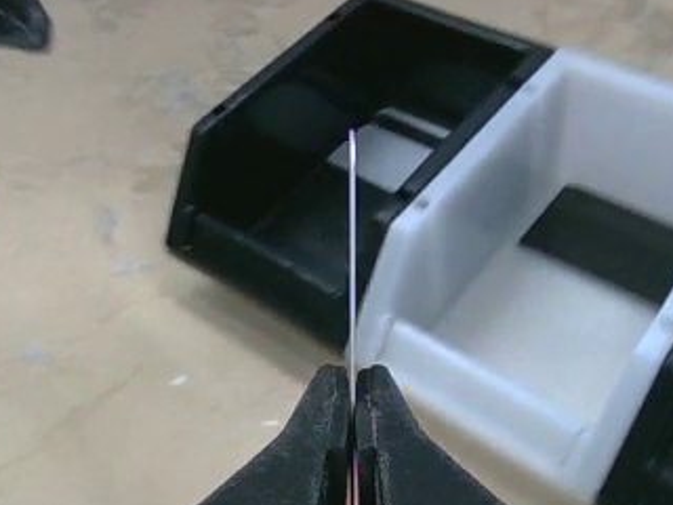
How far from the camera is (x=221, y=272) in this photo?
0.407 metres

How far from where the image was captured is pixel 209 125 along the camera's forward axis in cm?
40.5

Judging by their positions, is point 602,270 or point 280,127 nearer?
point 602,270

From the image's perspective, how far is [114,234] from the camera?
47.8 centimetres

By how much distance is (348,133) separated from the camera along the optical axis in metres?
0.494

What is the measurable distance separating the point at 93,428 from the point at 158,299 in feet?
0.258

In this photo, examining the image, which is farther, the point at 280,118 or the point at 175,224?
the point at 280,118

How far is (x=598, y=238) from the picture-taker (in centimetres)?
42.3

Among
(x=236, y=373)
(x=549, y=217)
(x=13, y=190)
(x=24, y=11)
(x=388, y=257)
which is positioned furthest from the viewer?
(x=13, y=190)

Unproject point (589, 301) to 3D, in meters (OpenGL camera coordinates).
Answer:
(0.124, -0.024, -0.401)

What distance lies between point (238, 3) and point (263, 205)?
0.228 m

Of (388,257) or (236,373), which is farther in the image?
(236,373)

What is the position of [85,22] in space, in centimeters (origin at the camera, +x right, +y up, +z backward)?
(-18.8, 17.2, -63.1)

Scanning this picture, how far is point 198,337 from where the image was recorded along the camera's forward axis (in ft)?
1.383

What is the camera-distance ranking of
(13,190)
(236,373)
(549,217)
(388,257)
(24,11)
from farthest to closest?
(13,190), (549,217), (236,373), (388,257), (24,11)

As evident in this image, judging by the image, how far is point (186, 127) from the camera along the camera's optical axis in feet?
1.748

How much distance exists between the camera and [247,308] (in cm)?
42.9

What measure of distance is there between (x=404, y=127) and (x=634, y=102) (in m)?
0.148

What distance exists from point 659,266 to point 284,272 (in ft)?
0.610

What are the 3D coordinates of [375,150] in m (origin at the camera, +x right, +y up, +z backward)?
(0.023, 0.059, -0.490)

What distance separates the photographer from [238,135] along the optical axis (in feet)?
1.383

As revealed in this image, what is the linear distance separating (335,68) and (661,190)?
0.185 meters
